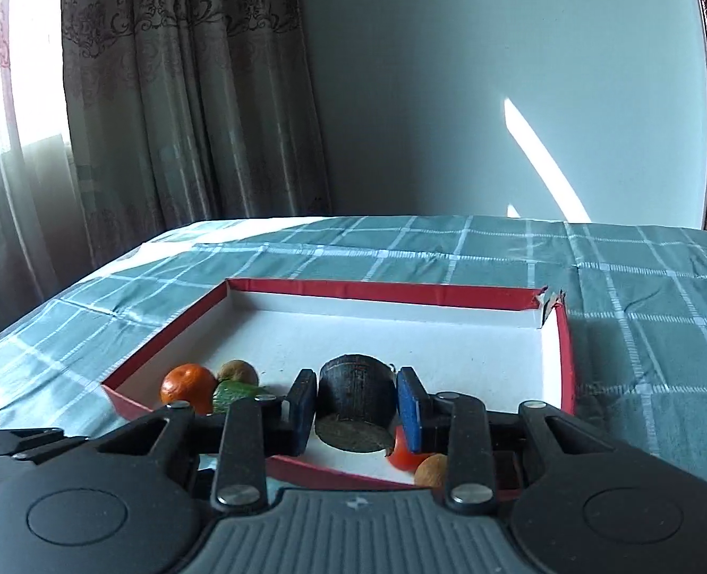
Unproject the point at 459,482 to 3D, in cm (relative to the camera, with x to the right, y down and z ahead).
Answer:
(1.8, 3.3, 5.9)

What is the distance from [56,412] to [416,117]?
1.138 meters

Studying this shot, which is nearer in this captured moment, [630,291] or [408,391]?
[408,391]

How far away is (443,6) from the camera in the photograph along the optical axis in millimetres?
898

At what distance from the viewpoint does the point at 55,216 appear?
2.581 feet

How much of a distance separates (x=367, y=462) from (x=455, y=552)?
0.613 ft

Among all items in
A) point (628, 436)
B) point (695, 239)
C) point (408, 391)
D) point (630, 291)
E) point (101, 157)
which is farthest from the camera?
point (101, 157)

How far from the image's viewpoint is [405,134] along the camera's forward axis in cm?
115.9

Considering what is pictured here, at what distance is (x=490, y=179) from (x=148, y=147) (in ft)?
3.079

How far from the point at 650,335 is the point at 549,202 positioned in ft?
2.630

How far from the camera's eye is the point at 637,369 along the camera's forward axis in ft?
0.791

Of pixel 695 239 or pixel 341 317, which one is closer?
pixel 341 317

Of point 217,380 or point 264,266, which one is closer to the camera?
point 217,380

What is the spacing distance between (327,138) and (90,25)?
889 millimetres

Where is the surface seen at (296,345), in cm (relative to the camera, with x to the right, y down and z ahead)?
(-4.9, 5.0, 33.9)

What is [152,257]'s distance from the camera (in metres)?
0.627

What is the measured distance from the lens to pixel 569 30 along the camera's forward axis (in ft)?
2.384

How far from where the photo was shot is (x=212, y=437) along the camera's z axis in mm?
84

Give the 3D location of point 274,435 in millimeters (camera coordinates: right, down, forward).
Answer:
(-19, 35, 89)

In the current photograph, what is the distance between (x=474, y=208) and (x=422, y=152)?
0.233 metres

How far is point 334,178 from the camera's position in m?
1.390

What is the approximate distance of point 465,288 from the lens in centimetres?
32.5

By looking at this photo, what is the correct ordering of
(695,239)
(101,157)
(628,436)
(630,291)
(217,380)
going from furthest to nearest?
(101,157) > (695,239) > (630,291) > (217,380) > (628,436)
